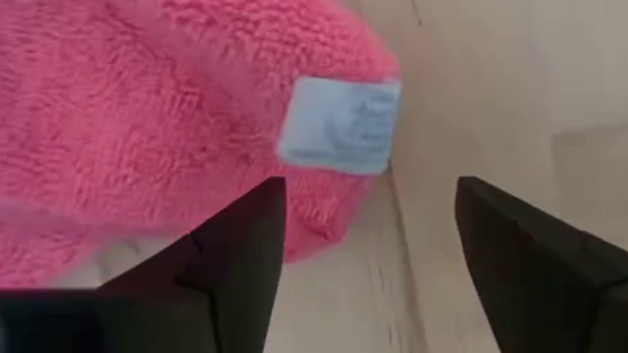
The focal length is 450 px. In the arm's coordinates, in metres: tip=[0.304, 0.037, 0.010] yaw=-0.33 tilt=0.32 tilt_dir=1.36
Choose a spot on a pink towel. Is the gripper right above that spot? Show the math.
Pink towel: at (103, 86)
Where the gripper would land: (378, 177)
Gap right in the image ≈ -0.068 m
Gap up in the image ≈ 0.025 m
Image right, in the arm's axes = (cos(yaw), sin(yaw)) = (cos(-0.33), sin(-0.33)) = (0.946, -0.324)
Image up, in the arm's axes = (-sin(yaw), cos(yaw)) = (0.324, 0.946)
Move = gap right * image right + gap up * image up = -0.068 * (0.946, -0.324) + 0.025 * (0.324, 0.946) = (-0.056, 0.046) m
Goal = tip + move = (0.304, 0.037) + (-0.056, 0.046) = (0.248, 0.083) m
Length of the move = sqrt((-0.056)^2 + 0.046^2) = 0.072 m
Lined up (within 0.02 m)? 0.072 >= 0.02, so no
